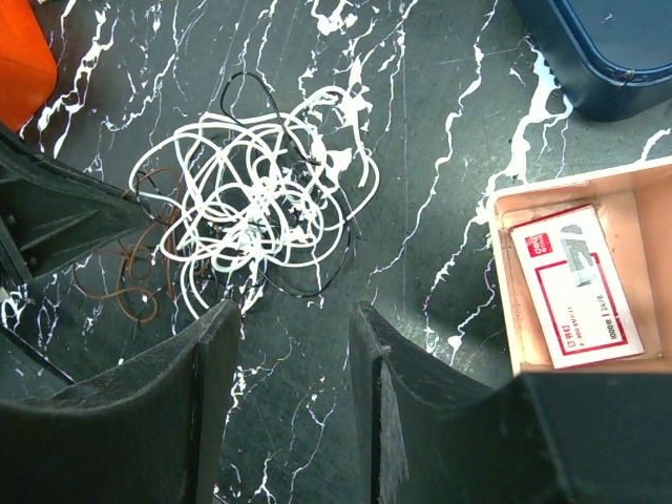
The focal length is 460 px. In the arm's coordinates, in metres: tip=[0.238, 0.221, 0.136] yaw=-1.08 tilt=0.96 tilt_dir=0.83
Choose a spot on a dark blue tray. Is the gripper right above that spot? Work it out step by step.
Dark blue tray: pixel (630, 49)
Where the gripper would land: (390, 289)
Gap right in the picture ≈ 0.116 m
Gap up in the picture ≈ 0.114 m
Picture right, in the arm's axes = (cos(yaw), sin(yaw)) = (cos(-1.08), sin(-1.08)) = (0.471, -0.882)
Picture up, in the arm's axes = (-sin(yaw), cos(yaw)) = (0.882, 0.471)
Move = gap right * picture right + gap up * picture up = 0.116 * (0.471, -0.882) + 0.114 * (0.882, 0.471) = (0.155, -0.049) m
New position = tip + move = (0.238, 0.221) + (0.155, -0.049) = (0.393, 0.172) m
Distance to move = sqrt(0.155^2 + (-0.049)^2) = 0.163 m
Lined up (within 0.02 m)? 0.163 >= 0.02, so no
